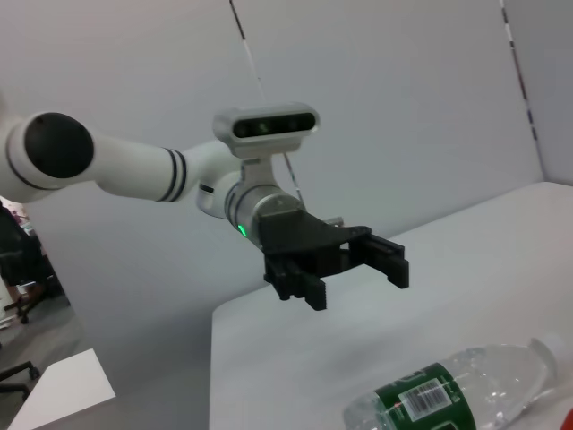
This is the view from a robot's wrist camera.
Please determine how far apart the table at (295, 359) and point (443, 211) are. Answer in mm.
Approximately 445 millimetres
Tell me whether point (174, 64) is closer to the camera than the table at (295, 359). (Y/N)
N
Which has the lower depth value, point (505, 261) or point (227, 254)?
Point (505, 261)
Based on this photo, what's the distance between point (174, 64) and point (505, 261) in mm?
Approximately 552 millimetres
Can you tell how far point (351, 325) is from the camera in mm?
Approximately 658 millimetres
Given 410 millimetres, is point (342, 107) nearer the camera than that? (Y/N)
N
